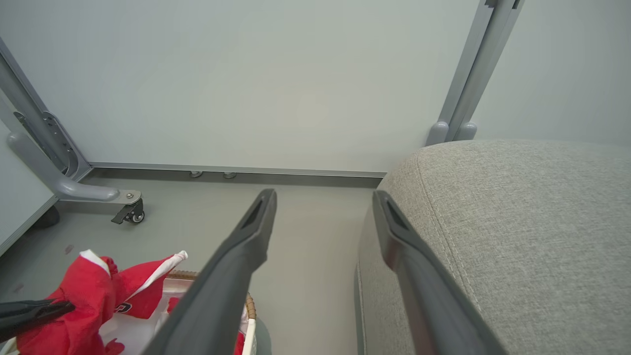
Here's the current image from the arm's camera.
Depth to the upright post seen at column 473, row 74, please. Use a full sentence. The upright post seen at column 473, row 74 lies at roughly 49.0 cm from the camera.
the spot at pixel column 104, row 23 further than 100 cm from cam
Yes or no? no
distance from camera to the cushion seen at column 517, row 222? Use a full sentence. Looking through the camera, the cushion seen at column 517, row 222 is about 19.4 cm away.
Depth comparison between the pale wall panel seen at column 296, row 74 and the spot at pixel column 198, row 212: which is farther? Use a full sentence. Looking at the pale wall panel seen at column 296, row 74 and the spot at pixel column 198, row 212, the one further back is the spot at pixel column 198, row 212.
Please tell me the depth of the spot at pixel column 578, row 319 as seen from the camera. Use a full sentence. The distance between the lens and the spot at pixel column 578, row 319 is 13.7 cm.
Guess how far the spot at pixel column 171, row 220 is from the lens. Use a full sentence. The depth at the spot at pixel column 171, row 220 is 62.4 cm.
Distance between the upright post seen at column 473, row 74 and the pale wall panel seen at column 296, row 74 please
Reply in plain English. Straight-line distance, the upright post seen at column 473, row 74 to the pale wall panel seen at column 296, row 74: 36.7 cm.
